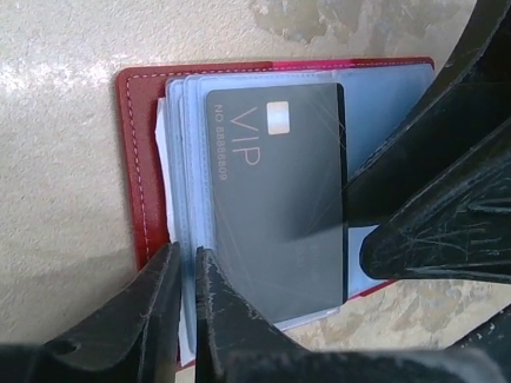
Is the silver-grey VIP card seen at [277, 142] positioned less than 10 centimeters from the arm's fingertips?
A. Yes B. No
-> A.
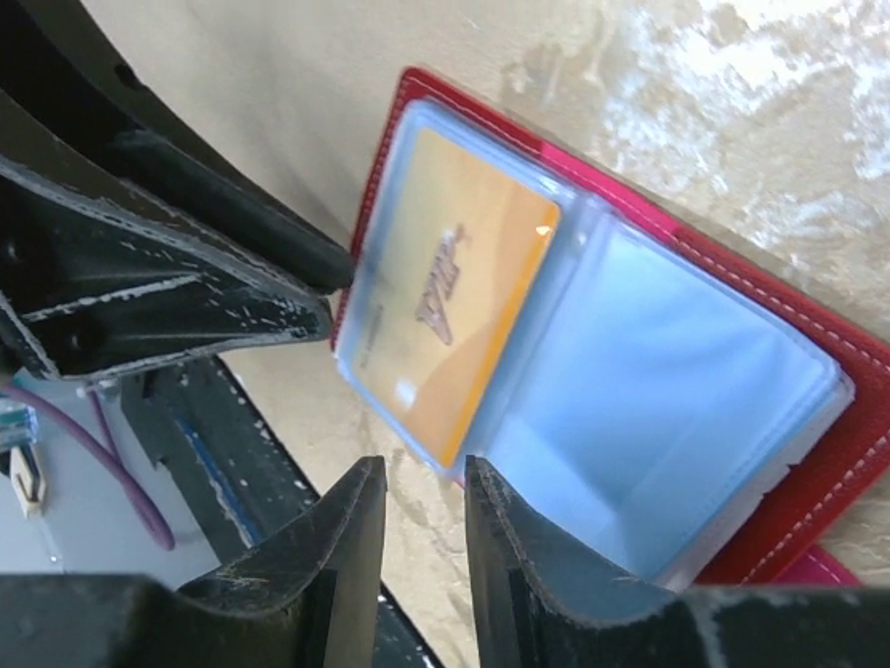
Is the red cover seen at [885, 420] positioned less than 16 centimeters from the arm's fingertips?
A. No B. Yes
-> B.
